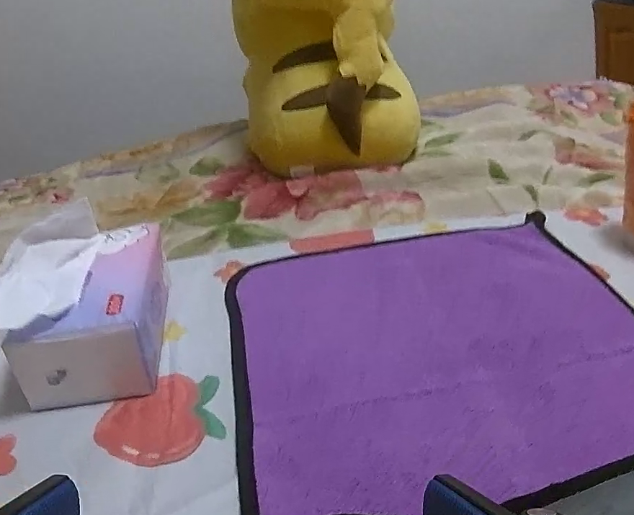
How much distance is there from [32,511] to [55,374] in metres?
0.220

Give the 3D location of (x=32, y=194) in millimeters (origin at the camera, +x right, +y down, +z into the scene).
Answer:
(-445, -116, 767)

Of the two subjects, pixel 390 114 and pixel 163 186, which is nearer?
pixel 390 114

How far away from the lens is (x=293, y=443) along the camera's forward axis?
0.865 ft

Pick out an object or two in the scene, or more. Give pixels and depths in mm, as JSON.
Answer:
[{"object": "purple towel", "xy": [452, 361], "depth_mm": 315}, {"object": "yellow plush toy", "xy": [323, 44], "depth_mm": 642}, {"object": "tissue box", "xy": [85, 318], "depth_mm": 295}]

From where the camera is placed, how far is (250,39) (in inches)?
27.35

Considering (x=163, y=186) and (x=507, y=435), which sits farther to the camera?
(x=163, y=186)

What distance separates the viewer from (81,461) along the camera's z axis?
0.867 feet

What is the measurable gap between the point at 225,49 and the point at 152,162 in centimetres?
84.5

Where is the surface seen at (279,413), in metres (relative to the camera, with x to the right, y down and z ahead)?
(-0.020, 0.085, 0.286)

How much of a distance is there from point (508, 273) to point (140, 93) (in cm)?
142.7

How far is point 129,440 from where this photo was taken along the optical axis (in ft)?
0.915

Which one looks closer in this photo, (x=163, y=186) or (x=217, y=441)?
(x=217, y=441)

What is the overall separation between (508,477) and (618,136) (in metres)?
0.807

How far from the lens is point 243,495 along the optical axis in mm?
236

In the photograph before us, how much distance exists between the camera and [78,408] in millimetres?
306

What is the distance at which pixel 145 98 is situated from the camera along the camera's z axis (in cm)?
155.2

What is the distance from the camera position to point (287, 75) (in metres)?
0.660
